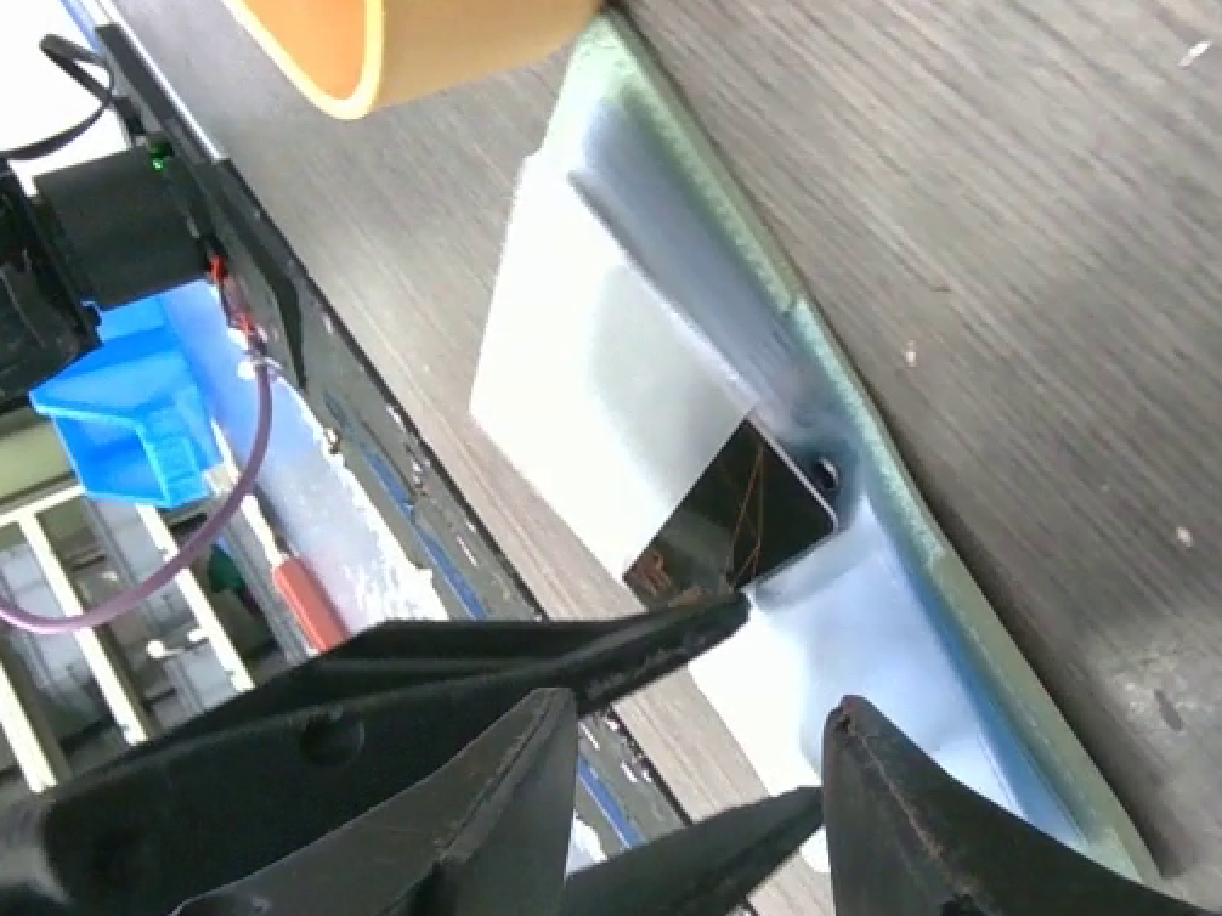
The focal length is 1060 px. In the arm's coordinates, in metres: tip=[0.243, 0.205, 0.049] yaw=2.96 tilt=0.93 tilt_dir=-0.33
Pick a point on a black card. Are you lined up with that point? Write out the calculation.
Black card: at (751, 516)
Going straight down, the gripper lands at: (890, 601)
Error right in the image: about -0.028 m
Error up in the image: about 0.002 m
Image right, in the arm's axes = (cos(yaw), sin(yaw)) = (cos(2.96), sin(2.96)) = (-0.984, 0.181)
Image up, in the arm's axes = (-sin(yaw), cos(yaw)) = (-0.181, -0.984)
Move = error right * image right + error up * image up = -0.028 * (-0.984, 0.181) + 0.002 * (-0.181, -0.984) = (0.027, -0.007) m
Goal = tip + move = (0.243, 0.205) + (0.027, -0.007) = (0.270, 0.198) m
Distance to move = sqrt(0.027^2 + (-0.007)^2) = 0.028 m
Lined up (within 0.02 m)? 0.028 >= 0.02, so no
